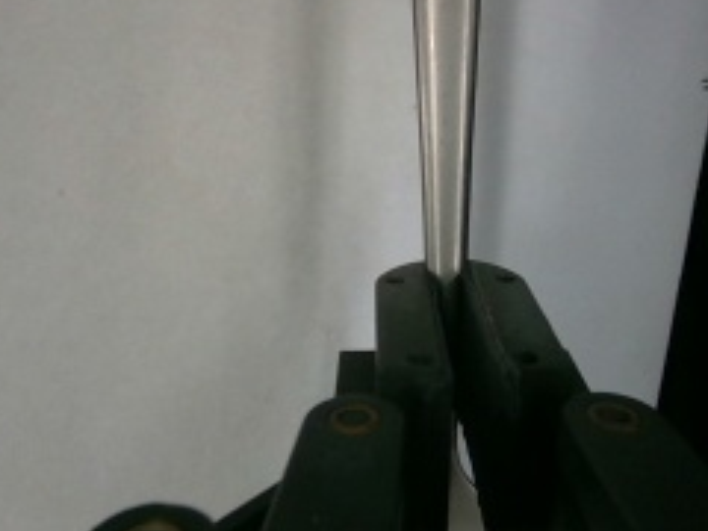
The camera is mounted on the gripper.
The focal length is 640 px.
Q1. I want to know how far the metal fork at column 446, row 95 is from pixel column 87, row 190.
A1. 95 millimetres

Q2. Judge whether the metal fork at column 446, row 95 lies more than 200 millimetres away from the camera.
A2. No

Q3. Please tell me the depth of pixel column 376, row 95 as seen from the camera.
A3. 147 millimetres

